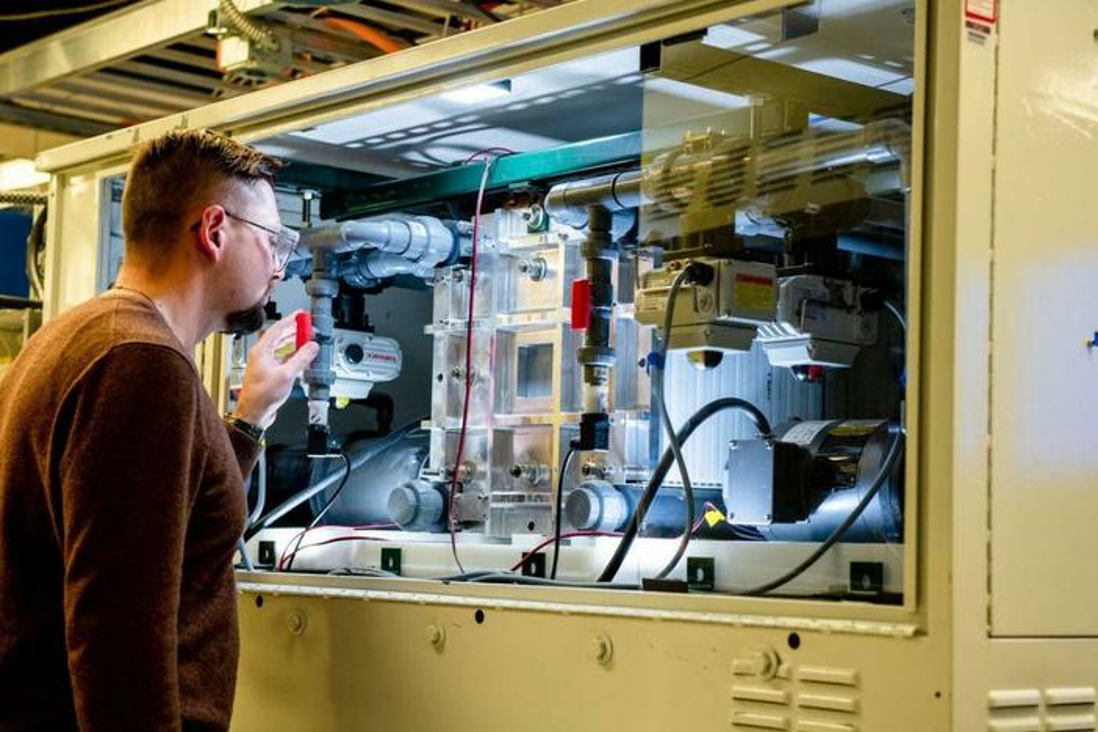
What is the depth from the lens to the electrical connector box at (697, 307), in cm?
243.2
